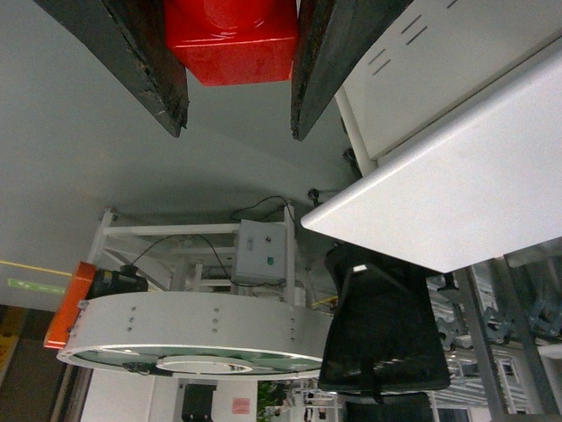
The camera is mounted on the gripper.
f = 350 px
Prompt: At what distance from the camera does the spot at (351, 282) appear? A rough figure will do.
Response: Roughly 60 inches.

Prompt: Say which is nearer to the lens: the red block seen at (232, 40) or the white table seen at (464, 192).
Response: The red block.

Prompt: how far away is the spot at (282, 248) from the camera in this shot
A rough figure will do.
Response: Roughly 75 inches.

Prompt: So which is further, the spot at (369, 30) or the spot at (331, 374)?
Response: The spot at (331, 374).

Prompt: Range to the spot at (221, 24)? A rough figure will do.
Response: Roughly 3 inches.

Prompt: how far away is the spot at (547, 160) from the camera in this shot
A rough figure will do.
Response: Roughly 21 inches.

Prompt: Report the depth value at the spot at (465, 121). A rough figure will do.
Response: Roughly 18 inches.

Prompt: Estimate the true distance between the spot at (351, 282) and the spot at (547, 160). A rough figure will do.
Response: Roughly 42 inches.

